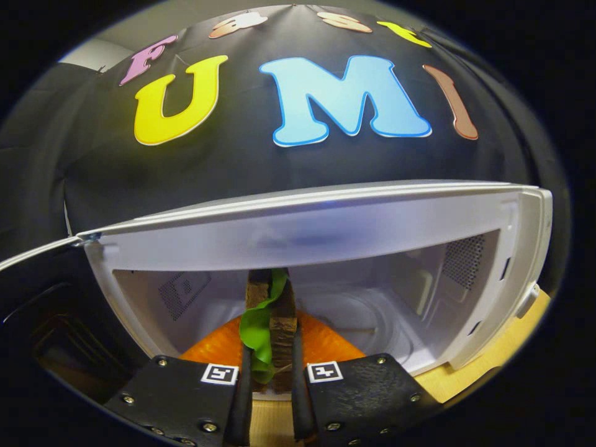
the open microwave at pixel (304, 224) distance from lens: 8.2 centimetres
depth of the point at (297, 244): 8.4 centimetres
measured depth of the point at (333, 176): 37.4 centimetres
depth at the point at (267, 241): 8.3 centimetres
the point at (325, 238) depth: 8.4 centimetres
the point at (391, 306) vs the point at (340, 133) nearer camera: the point at (391, 306)
the point at (297, 244) distance from the open microwave at pixel (304, 224): 1.0 centimetres
lens-to-point at (155, 122) distance: 35.4 centimetres
